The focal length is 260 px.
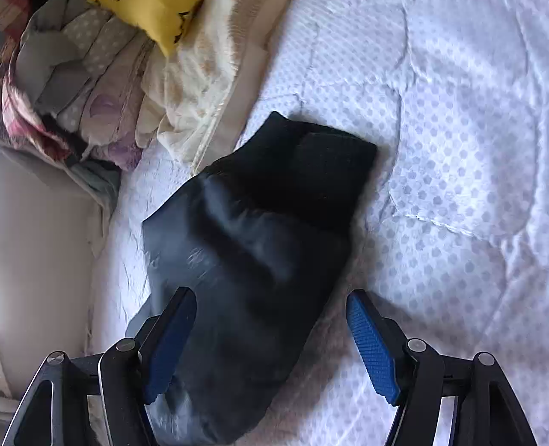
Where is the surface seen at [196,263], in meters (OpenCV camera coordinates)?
(-0.044, 0.023, 0.144)

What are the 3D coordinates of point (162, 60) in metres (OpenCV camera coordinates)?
(-0.188, -0.276, 0.360)

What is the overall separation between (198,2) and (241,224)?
33.0cm

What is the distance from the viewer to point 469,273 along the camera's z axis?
8.9cm

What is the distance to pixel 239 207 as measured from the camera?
14.1 cm

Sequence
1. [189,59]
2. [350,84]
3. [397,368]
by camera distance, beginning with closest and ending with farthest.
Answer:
[397,368] < [350,84] < [189,59]

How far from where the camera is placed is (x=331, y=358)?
0.133 meters

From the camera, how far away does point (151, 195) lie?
377mm

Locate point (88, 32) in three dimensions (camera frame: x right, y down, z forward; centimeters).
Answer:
(-35.4, -36.9, 31.3)

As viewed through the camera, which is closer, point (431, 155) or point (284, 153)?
point (431, 155)

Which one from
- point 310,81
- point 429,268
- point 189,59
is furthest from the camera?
point 189,59

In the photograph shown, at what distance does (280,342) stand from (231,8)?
298mm

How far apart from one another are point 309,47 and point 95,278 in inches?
36.55

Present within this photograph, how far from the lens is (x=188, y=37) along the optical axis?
0.286 metres

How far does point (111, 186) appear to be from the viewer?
68.5 centimetres

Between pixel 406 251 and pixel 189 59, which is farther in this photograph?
pixel 189 59

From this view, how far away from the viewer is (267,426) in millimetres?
151

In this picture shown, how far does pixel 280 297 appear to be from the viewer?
125 mm

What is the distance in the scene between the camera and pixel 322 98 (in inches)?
6.61

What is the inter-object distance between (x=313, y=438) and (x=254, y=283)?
0.355 feet

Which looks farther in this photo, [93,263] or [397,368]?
[93,263]

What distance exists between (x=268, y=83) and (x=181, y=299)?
204 millimetres
